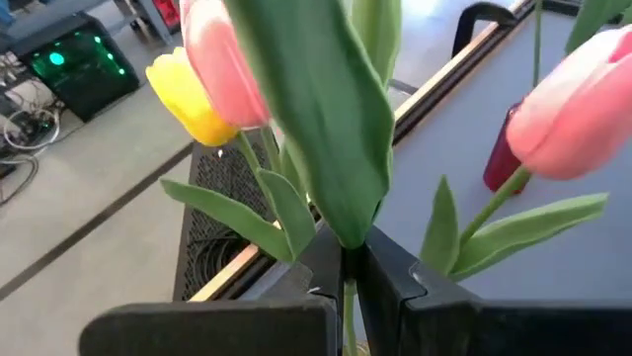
Estimate the camera's range to point (509,51). I need it in m. Return JSON. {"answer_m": 0.6}
Is the separation between point (38,330) and the camera under 3 m? Return JSON. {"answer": true}
Where along the depth axis is point (125,262), counting from the camera in m? Return JSON. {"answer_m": 1.4}
